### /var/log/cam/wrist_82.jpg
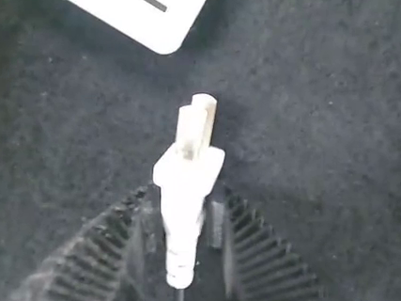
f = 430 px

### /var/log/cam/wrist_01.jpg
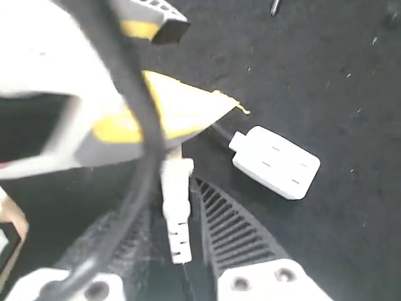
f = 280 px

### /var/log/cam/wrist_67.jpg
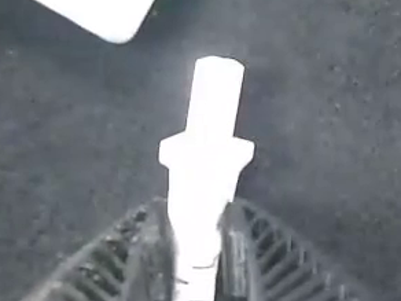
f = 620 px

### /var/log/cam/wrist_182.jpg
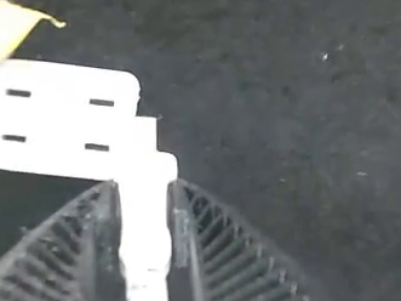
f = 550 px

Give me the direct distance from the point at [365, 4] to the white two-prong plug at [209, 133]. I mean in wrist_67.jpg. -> approx. 1.7 in
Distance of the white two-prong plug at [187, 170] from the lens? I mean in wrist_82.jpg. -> approx. 4.4 in
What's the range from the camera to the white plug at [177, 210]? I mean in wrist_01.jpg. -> approx. 4.7 in
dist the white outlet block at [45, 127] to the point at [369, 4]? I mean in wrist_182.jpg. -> approx. 4.0 in
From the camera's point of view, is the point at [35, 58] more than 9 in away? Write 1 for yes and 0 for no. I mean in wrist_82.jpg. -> 0
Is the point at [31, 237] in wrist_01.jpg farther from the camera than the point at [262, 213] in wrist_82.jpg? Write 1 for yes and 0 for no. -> 1
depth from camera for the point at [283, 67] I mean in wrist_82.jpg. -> approx. 4.4 in
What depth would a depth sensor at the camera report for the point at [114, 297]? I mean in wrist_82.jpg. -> approx. 3.4 in
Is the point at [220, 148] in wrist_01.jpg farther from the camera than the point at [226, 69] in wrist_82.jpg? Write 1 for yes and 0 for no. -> 1
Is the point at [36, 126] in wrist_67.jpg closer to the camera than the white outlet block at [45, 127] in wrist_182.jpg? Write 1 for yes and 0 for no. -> 1
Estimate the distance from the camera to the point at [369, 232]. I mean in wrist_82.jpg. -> approx. 4.8 in
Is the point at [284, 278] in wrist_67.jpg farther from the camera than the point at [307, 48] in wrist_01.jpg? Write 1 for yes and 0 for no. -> 0
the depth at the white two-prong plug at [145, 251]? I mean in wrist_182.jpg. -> approx. 4.8 in
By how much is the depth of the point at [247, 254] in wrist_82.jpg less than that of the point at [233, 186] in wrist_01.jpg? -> 3.9 in
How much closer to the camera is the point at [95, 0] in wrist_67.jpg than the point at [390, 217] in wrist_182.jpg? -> 2.6 in
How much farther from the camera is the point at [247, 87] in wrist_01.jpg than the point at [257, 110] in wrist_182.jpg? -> 1.9 in
